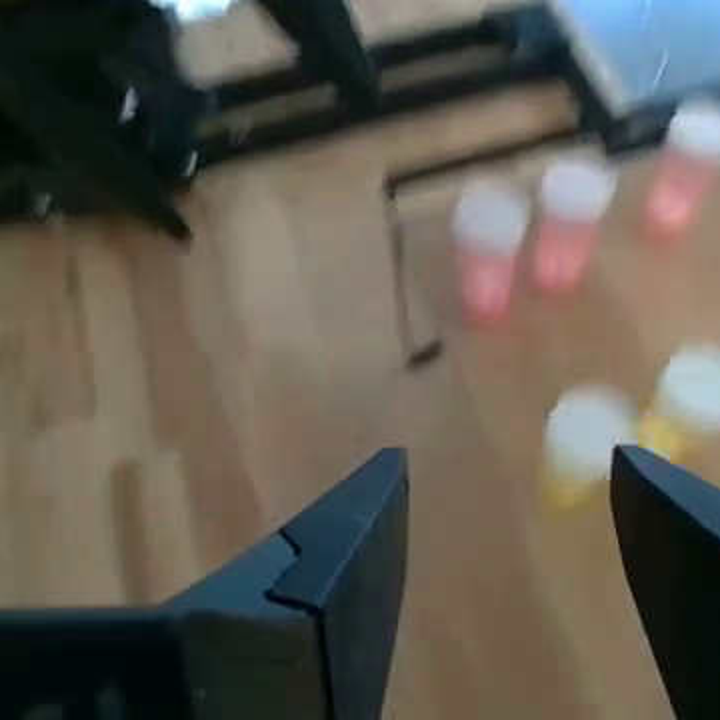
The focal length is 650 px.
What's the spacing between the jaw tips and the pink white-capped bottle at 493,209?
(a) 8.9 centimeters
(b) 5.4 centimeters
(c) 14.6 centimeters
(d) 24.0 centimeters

c

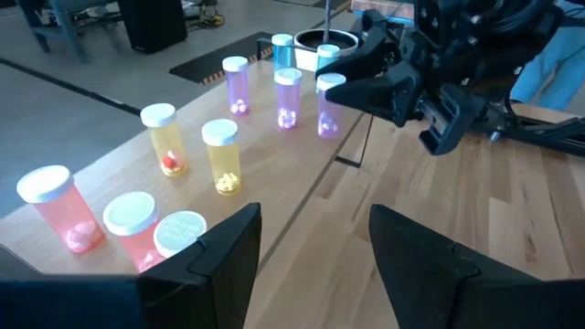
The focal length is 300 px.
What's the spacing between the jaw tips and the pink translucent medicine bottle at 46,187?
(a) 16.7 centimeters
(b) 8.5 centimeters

a

